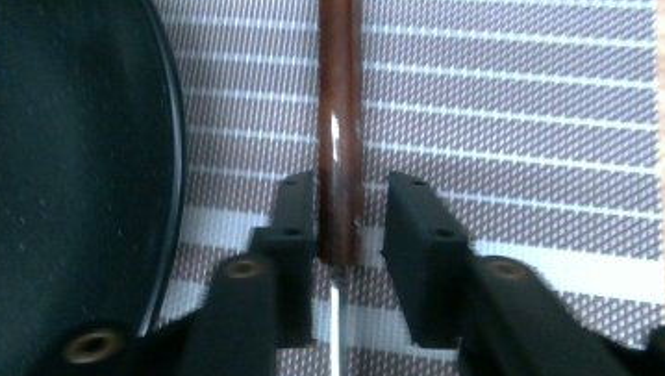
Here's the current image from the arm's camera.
depth of the brown utensil handle located at <338, 78> ... 98 mm
distance from camera to point <54, 363> ... 52 mm
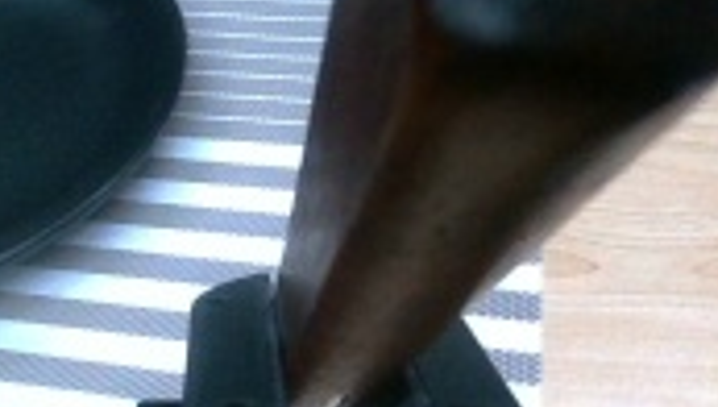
depth of point <85, 309> ... 281 mm
distance from camera to point <549, 363> ... 271 mm
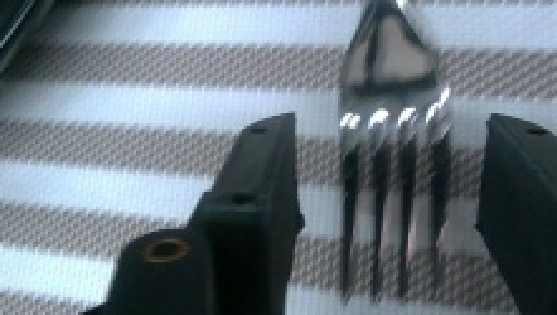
depth of point <465, 8> ... 121 mm
distance from camera to the steel fork located at <389, 122> ... 120 mm
